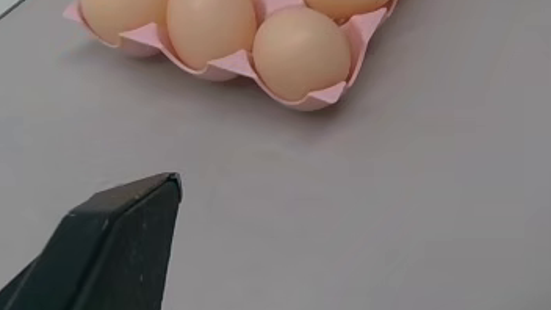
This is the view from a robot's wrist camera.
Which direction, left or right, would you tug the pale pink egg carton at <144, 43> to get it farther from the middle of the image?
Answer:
left
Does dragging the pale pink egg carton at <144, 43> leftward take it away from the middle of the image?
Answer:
yes
